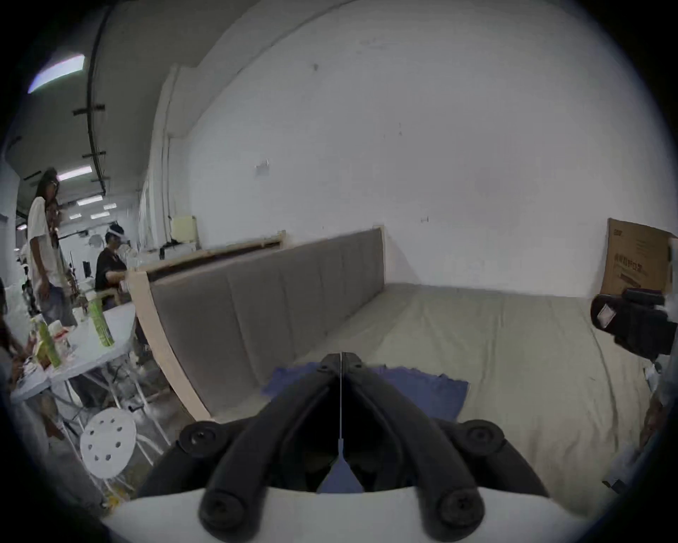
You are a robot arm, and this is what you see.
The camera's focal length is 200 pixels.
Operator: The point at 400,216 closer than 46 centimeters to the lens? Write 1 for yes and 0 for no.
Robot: 0
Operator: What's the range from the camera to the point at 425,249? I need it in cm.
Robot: The depth is 111.7 centimeters.
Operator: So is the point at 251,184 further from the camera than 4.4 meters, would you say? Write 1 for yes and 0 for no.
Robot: 0
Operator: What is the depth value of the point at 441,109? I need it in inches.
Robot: About 31.4 inches from the camera.
